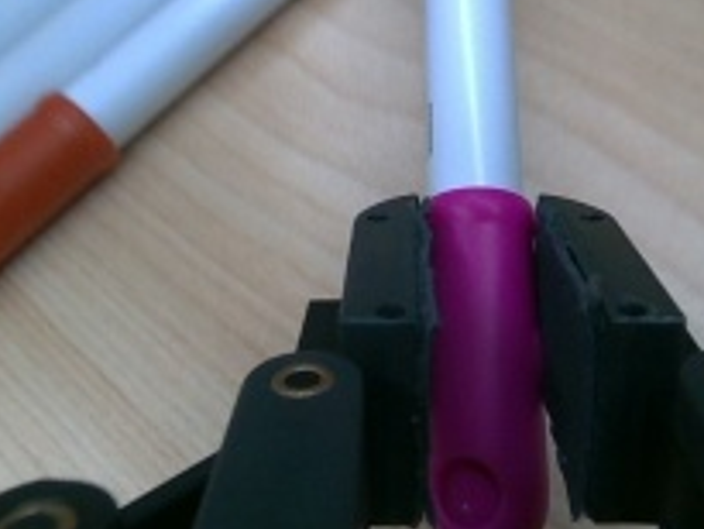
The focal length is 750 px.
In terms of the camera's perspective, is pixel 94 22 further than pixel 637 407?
Yes

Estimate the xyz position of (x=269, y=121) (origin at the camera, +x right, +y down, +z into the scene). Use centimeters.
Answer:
(-1.6, -2.9, 15.3)

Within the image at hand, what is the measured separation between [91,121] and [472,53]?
0.071 meters

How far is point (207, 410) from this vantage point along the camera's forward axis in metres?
0.132

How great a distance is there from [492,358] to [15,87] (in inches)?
4.23

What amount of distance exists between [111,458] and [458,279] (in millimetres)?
71

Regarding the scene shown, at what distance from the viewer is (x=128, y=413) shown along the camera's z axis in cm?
13.3

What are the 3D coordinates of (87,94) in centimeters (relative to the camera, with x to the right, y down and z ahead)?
(-4.8, -3.2, 14.0)

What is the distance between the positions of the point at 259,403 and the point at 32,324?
0.088m

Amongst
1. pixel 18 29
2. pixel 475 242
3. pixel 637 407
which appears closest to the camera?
pixel 637 407

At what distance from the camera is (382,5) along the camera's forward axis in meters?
0.162

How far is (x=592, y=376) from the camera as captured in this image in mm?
72

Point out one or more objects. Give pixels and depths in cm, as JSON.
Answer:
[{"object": "magenta-capped white marker", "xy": [472, 73], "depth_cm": 11.2}]

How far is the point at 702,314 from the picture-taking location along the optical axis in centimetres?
12.9

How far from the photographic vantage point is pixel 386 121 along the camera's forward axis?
150mm

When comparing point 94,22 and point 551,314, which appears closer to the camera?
point 551,314

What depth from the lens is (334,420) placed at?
0.064 metres

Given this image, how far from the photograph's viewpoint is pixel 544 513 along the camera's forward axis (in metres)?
0.085
